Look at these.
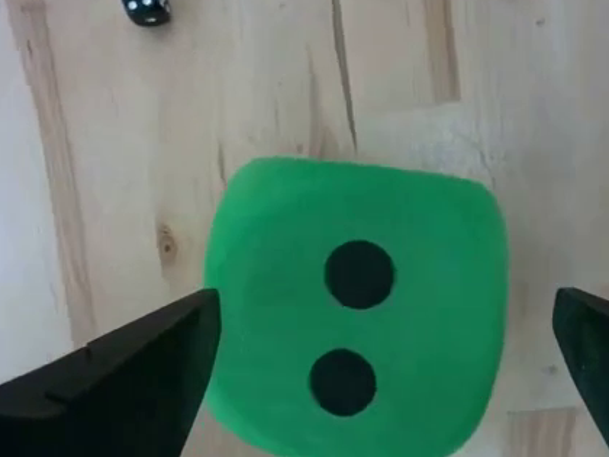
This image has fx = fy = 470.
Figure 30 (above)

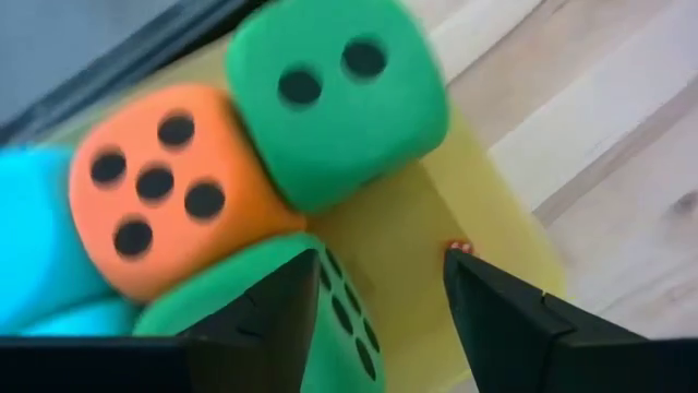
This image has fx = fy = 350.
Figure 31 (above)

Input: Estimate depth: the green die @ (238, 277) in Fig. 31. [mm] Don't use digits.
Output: one hundred twenty-seven millimetres
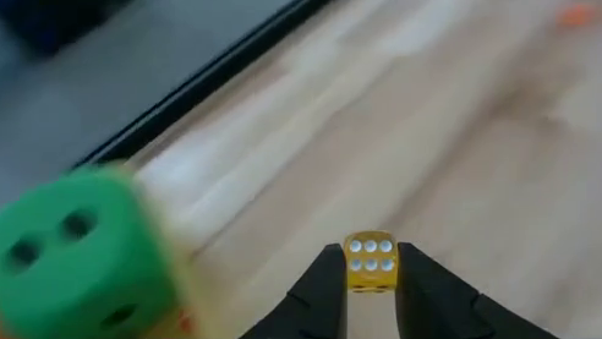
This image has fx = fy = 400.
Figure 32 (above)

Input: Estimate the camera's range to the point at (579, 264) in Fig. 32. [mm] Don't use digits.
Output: two hundred twenty-two millimetres
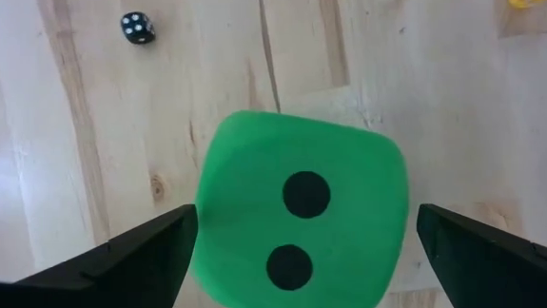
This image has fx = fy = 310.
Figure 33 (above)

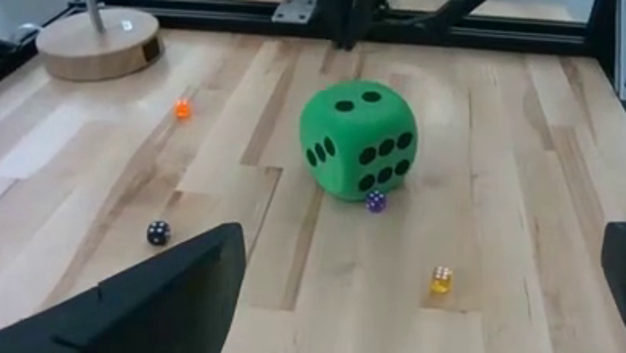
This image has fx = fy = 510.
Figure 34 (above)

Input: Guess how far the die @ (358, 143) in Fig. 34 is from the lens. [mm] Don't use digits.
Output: three hundred ninety-eight millimetres
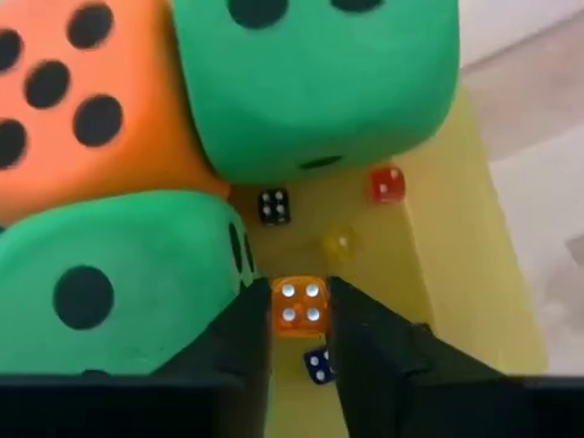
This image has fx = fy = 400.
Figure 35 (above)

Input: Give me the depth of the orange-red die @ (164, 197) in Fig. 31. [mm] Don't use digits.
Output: one hundred thirty-eight millimetres
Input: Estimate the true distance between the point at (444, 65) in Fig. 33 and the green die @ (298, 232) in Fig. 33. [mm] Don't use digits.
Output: one hundred forty millimetres
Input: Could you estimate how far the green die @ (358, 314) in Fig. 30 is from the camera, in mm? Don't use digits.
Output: one hundred twelve millimetres
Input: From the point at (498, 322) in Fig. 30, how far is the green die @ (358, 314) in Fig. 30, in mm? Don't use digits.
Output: thirty-three millimetres
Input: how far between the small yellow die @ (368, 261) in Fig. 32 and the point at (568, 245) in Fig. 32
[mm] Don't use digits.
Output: one hundred ninety-seven millimetres
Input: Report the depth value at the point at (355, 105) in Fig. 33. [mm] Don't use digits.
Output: one hundred eighty-two millimetres
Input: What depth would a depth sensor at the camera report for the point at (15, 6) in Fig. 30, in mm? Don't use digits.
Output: two hundred five millimetres
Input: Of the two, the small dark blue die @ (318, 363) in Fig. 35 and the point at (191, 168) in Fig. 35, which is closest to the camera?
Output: the point at (191, 168) in Fig. 35
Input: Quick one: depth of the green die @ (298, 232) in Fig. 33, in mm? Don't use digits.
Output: one hundred six millimetres
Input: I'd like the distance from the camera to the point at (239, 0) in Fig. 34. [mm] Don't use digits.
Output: seven hundred eighty-three millimetres
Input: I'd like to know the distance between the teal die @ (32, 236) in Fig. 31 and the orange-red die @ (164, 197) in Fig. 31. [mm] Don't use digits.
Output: fifty-seven millimetres
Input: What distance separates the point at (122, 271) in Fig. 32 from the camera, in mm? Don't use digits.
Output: two hundred nine millimetres
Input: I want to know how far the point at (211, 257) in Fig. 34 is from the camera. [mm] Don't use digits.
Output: ninety-three millimetres
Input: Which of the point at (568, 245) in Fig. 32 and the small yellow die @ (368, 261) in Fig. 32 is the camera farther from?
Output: the point at (568, 245) in Fig. 32
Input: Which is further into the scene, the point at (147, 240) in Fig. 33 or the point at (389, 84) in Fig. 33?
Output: the point at (389, 84) in Fig. 33
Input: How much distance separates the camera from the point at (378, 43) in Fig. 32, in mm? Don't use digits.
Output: three hundred ninety-six millimetres
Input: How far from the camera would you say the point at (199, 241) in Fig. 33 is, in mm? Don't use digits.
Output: one hundred nine millimetres
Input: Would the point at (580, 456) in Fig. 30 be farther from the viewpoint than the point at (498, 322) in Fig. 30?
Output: yes
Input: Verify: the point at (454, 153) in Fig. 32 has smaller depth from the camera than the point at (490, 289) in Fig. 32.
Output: no
